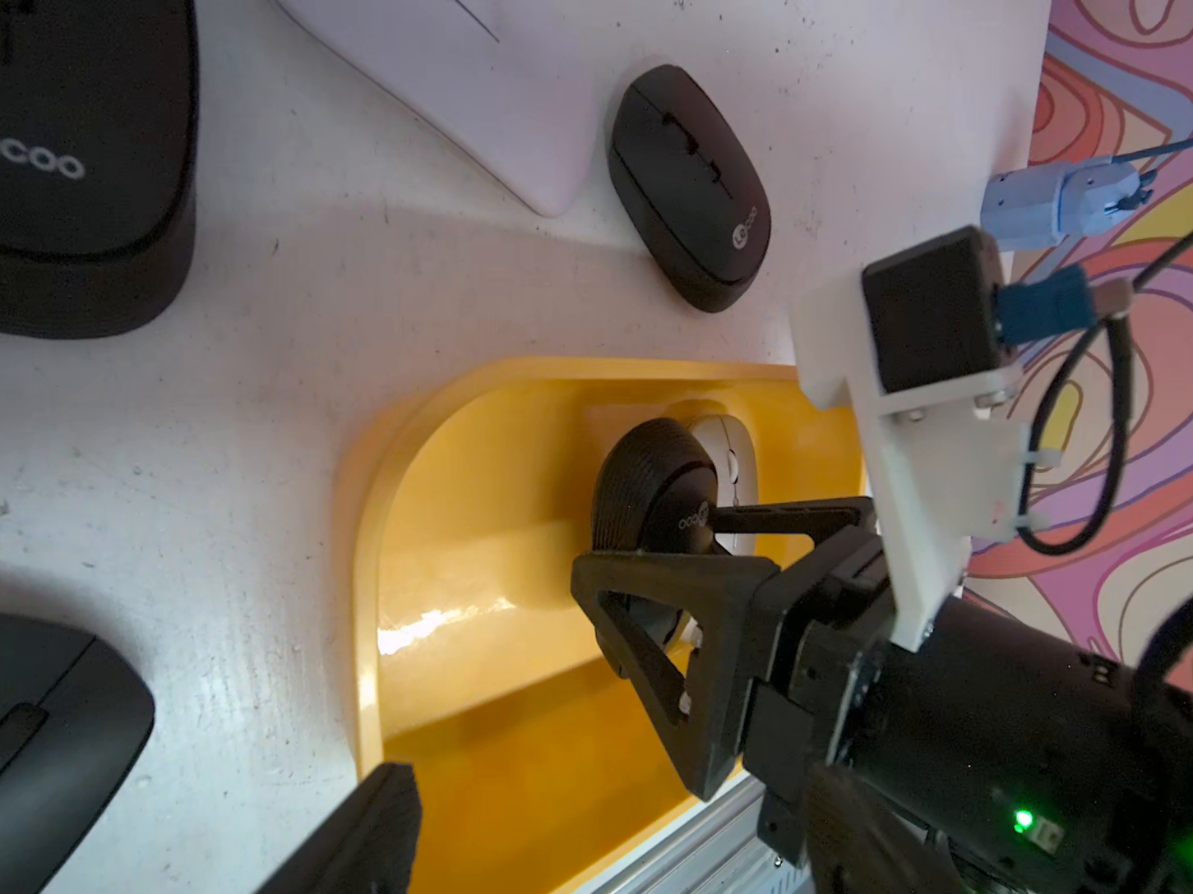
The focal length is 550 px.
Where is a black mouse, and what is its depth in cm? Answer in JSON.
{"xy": [683, 176], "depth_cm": 22.1}
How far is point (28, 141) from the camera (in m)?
0.104
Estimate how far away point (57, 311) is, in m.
0.117
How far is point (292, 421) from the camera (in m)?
0.166
